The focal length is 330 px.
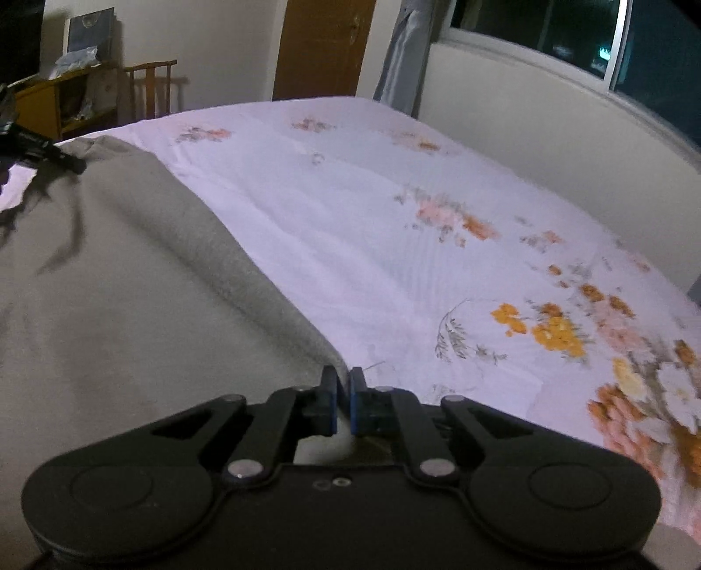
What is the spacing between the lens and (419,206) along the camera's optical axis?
1.422 ft

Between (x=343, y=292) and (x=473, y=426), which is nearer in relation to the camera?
(x=473, y=426)

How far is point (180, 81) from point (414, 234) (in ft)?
7.208

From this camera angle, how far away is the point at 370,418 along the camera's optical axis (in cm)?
9.1

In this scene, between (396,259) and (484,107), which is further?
(484,107)

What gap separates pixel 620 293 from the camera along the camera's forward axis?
0.385 meters

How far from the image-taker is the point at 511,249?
0.395 m

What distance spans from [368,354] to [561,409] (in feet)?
0.560

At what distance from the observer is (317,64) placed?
5.518 feet

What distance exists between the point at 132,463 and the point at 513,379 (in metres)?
0.259

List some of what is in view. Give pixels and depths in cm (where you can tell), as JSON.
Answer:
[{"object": "door", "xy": [324, 44], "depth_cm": 157.1}, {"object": "yellow cabinet", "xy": [48, 105]}, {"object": "wooden chair", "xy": [150, 89], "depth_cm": 143.0}, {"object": "pants", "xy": [110, 285]}]

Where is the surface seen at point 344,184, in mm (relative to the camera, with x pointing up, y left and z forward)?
(166, 0, 450)

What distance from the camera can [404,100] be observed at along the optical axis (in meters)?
1.339

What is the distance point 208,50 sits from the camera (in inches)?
62.41

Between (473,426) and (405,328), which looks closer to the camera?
(473,426)

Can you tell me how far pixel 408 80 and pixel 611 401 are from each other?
1.548 m

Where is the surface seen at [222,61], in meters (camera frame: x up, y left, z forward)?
(1.675, 0.852, 1.715)

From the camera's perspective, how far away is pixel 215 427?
70 millimetres
